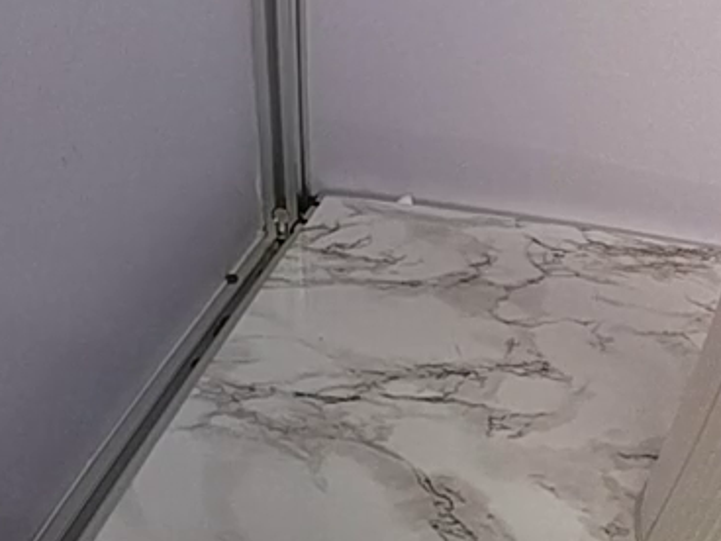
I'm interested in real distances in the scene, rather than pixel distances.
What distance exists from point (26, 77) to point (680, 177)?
0.42 m

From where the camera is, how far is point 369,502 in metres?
0.25

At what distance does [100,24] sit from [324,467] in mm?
227

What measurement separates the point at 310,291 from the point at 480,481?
16.1cm

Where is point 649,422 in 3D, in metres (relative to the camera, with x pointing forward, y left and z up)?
(0.283, -0.135, -0.070)

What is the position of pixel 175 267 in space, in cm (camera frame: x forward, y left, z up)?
(39.2, 11.2, 0.2)

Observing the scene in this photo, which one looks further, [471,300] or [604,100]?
[604,100]

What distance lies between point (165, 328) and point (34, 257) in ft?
0.43

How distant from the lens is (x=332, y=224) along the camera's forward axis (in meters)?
0.45

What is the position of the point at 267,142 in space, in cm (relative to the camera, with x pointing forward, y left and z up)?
(49.4, 7.1, 9.8)

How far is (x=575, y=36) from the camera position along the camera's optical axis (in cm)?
41.9

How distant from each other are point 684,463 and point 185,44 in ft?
1.10

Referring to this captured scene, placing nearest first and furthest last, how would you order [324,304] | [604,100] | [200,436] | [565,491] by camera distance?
[565,491], [200,436], [324,304], [604,100]

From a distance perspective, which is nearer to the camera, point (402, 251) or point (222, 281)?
point (402, 251)

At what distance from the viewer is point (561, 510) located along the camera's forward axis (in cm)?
24.3

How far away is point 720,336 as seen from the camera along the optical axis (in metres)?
0.18

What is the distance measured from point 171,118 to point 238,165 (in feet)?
0.34

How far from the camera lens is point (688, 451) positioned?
0.20 m

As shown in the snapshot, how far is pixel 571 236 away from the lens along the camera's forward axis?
0.43 metres

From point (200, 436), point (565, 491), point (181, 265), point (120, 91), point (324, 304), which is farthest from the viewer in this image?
point (181, 265)

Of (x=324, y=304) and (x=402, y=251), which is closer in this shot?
(x=324, y=304)

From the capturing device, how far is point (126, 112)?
1.044 ft

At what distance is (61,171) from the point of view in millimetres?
274
